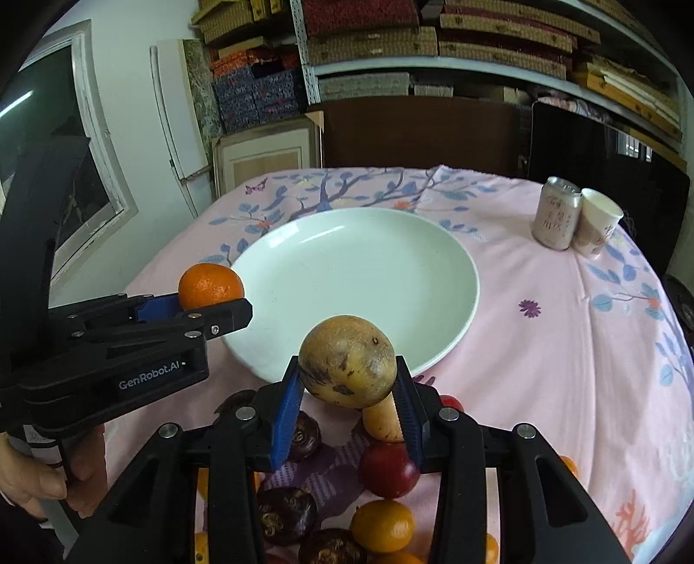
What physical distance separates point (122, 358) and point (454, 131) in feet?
3.703

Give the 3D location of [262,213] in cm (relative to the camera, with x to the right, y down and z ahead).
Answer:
(-15.7, -15.0, 45.3)

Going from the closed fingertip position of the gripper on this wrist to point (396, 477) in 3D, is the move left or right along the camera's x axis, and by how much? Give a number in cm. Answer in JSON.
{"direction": "right", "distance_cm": 2.6}

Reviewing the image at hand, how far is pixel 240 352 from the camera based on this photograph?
0.658 feet

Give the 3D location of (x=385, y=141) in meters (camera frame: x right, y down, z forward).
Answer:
(0.152, -0.634, 0.959)

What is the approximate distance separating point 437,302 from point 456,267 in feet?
0.142

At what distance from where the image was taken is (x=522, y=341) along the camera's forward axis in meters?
0.206

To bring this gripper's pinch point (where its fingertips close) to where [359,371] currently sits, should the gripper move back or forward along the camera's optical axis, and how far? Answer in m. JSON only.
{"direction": "back", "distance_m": 0.033}

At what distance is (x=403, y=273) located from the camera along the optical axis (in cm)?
28.3

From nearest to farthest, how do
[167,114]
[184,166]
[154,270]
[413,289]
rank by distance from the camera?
[413,289] → [154,270] → [167,114] → [184,166]

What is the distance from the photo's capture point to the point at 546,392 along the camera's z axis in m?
0.167

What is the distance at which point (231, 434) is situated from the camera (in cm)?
6.3

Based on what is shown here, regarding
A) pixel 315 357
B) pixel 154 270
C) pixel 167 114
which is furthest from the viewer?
pixel 167 114

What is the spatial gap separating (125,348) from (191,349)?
2.7cm

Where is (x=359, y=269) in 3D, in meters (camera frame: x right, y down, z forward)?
(0.012, -0.029, 0.297)

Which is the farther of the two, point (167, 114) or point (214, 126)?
point (214, 126)

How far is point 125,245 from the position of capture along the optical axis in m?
0.893

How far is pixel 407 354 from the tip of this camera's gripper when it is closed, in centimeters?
8.7

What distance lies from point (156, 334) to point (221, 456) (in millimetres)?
59

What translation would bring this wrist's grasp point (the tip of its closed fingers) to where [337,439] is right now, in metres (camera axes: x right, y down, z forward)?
(-0.009, 0.067, 0.045)

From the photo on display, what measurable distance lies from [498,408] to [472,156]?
1.021m

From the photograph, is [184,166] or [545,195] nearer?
[545,195]

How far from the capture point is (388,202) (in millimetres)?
413

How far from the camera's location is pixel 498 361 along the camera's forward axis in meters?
0.199

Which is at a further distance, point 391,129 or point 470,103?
point 391,129

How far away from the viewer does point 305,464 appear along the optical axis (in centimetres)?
16.2

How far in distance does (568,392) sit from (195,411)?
328 mm
